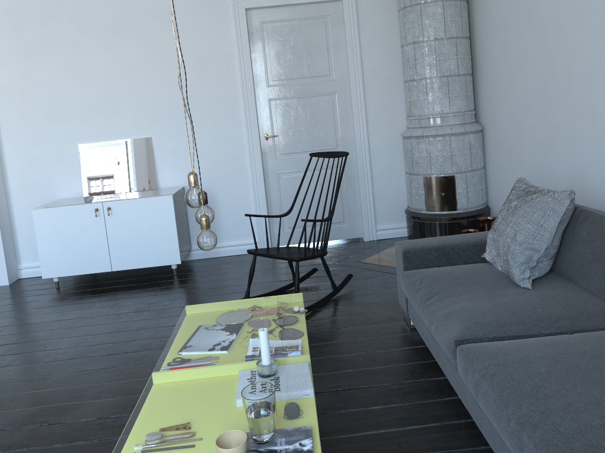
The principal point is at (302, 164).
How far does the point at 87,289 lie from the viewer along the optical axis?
4482 millimetres

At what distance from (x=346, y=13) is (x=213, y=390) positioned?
701cm

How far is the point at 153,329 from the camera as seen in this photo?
3440 mm

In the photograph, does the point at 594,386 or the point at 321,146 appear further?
the point at 321,146

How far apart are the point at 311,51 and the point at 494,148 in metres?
1.92

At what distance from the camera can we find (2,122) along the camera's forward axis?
194 inches

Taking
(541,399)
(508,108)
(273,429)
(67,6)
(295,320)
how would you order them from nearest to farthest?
1. (273,429)
2. (541,399)
3. (508,108)
4. (67,6)
5. (295,320)

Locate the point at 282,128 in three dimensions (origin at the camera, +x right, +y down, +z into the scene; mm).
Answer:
(-193, -355, 5082)

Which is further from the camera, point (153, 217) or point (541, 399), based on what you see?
point (153, 217)

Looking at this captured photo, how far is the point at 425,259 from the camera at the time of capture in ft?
9.81

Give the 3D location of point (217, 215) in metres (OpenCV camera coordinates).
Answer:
(-0.83, 0.50, 5.08)

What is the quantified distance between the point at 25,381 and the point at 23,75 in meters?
3.07

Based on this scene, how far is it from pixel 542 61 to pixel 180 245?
7.05 meters

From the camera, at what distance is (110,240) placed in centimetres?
450

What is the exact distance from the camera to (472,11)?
15.0 feet

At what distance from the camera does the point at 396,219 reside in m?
5.16

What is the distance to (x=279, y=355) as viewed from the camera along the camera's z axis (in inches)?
385

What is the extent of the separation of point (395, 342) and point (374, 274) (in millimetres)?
1213

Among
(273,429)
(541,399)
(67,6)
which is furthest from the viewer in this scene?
(67,6)

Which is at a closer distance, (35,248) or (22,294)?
(22,294)

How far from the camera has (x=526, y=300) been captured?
2.32m

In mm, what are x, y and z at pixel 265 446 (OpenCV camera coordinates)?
(-676, 5174, 9523)

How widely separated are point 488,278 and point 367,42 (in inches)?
116
